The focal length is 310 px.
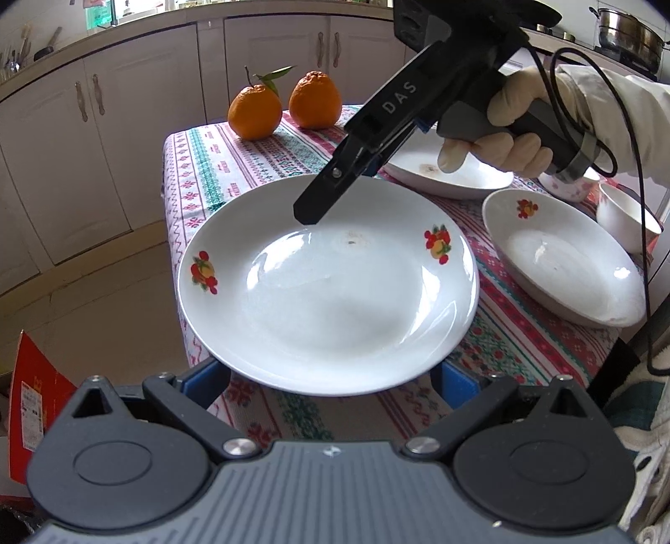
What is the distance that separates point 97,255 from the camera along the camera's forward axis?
959 mm

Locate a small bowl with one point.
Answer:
[624, 218]

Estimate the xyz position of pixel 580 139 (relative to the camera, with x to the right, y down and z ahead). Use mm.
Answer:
(180, -103, 154)

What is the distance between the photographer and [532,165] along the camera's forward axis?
0.560 ft

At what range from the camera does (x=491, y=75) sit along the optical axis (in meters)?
0.15

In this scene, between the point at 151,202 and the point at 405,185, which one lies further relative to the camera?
the point at 151,202

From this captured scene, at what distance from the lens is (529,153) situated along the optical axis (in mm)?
163

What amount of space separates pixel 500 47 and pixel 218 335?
235mm

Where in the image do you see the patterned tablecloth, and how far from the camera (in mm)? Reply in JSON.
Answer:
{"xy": [209, 175], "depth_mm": 320}

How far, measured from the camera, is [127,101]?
0.70 metres

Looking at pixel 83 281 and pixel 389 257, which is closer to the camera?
pixel 389 257

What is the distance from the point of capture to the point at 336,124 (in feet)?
1.53

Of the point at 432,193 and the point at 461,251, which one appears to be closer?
the point at 461,251

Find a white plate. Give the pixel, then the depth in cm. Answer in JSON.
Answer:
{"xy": [326, 292], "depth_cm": 18.7}

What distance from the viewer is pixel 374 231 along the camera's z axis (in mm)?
225

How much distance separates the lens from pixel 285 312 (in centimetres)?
17.7

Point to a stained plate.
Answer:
(460, 183)

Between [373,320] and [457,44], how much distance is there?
169 millimetres

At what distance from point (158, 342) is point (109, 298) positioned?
1.043 ft

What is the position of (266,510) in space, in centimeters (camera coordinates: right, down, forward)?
(-1.2, 4.0, 4.3)

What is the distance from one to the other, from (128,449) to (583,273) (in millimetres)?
350
